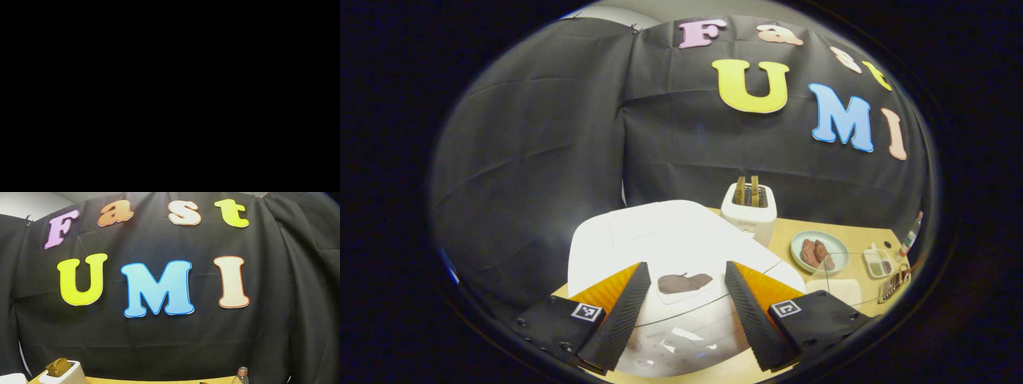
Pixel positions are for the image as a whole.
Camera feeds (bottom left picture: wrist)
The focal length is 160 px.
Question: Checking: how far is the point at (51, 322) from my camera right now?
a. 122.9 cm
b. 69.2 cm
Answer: b.

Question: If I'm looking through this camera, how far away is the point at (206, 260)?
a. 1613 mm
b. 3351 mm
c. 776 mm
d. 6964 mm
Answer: c.

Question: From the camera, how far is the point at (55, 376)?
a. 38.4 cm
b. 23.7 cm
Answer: a.

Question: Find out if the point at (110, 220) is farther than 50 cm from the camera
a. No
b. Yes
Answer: b.

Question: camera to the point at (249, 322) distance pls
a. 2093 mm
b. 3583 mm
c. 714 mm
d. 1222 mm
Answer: c.

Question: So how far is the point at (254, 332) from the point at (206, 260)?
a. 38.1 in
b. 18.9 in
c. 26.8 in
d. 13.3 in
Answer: b.

